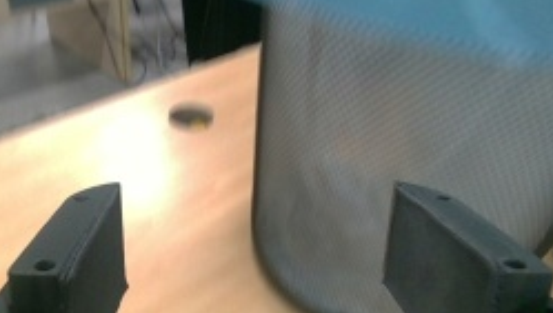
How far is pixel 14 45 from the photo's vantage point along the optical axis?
196.1cm

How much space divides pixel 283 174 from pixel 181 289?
0.116 metres

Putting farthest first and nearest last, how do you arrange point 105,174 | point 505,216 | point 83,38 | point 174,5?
point 174,5, point 83,38, point 105,174, point 505,216

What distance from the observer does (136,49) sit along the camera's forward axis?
199.5cm

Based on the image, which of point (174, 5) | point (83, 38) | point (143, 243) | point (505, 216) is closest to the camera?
point (505, 216)

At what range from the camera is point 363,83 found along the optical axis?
0.226 metres

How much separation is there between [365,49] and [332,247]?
125 mm

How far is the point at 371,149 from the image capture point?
24.4 centimetres

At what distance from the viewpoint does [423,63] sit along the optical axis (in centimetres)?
20.6

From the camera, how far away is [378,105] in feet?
0.749

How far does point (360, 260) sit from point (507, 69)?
13.5 centimetres

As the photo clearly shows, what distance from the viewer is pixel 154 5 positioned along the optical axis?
241.0cm

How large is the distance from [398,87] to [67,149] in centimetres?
34.4

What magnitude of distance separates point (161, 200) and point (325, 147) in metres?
0.198

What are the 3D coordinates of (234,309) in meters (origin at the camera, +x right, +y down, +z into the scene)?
(-0.029, 0.106, 0.327)

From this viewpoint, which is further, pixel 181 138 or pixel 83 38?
pixel 83 38

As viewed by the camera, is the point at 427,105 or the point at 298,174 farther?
the point at 298,174

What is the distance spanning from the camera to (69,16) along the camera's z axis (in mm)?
1858

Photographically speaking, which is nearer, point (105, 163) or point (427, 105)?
point (427, 105)

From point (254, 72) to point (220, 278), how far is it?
0.352 meters

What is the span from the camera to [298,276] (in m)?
0.321

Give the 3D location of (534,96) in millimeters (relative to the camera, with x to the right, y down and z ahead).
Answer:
(98, -23, 203)

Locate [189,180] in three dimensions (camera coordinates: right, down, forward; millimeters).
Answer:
(-80, 22, 437)
